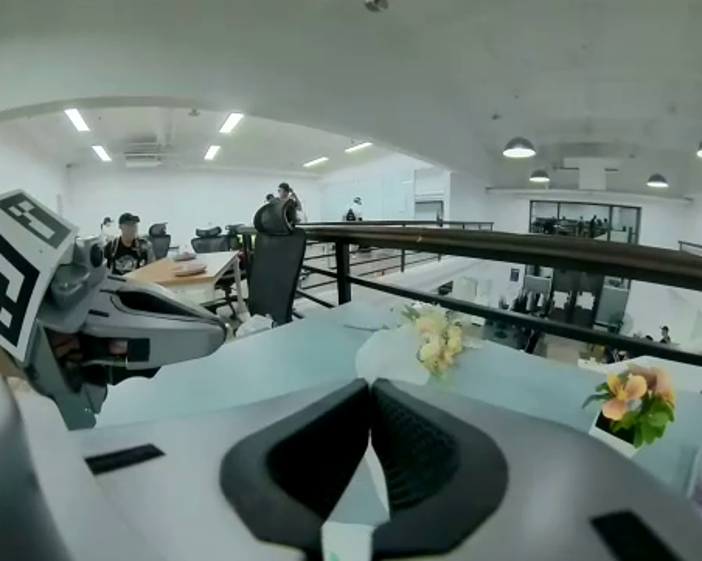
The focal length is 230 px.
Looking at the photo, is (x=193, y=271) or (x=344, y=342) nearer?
(x=344, y=342)

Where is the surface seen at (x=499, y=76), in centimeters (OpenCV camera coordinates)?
(203.5, -289.0, 223.7)

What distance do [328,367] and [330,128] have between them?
3.074 meters

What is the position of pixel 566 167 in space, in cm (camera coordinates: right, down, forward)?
(464.4, -245.7, 353.8)

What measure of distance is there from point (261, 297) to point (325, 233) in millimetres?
488

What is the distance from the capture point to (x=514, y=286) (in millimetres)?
5645

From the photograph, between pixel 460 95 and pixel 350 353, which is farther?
pixel 460 95

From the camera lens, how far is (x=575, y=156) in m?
3.250

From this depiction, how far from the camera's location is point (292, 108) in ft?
7.417

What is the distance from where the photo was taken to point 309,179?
5.965 meters

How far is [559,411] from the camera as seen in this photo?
0.868ft

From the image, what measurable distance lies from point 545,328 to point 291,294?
94.9 centimetres

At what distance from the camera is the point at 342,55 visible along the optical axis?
6.454 feet

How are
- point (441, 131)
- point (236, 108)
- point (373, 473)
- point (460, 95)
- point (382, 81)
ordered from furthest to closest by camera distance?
point (441, 131), point (460, 95), point (382, 81), point (236, 108), point (373, 473)

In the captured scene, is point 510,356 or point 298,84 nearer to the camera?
point 510,356

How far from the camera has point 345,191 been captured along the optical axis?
5.838 meters

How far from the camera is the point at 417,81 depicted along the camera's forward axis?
254.5cm

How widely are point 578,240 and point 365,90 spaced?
310.9 cm

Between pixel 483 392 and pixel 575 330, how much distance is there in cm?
34.3

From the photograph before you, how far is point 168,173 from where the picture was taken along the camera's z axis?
4396mm

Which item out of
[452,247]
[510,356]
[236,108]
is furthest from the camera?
[236,108]

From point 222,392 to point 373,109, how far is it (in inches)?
135.52

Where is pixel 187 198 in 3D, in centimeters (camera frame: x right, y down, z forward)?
(-381.7, -183.3, 472.3)
